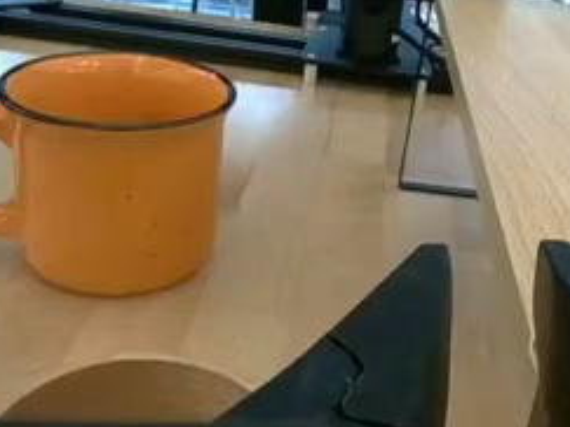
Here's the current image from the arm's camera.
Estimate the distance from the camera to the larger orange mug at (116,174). 37.1 centimeters
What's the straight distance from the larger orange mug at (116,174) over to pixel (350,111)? 35.2 centimeters
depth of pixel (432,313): 8.1 centimeters
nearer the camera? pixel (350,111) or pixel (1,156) Pixel (1,156)
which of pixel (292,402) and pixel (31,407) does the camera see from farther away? Pixel (31,407)
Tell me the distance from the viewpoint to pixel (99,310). 40.2 centimeters
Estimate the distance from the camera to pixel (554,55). 35.4 centimeters
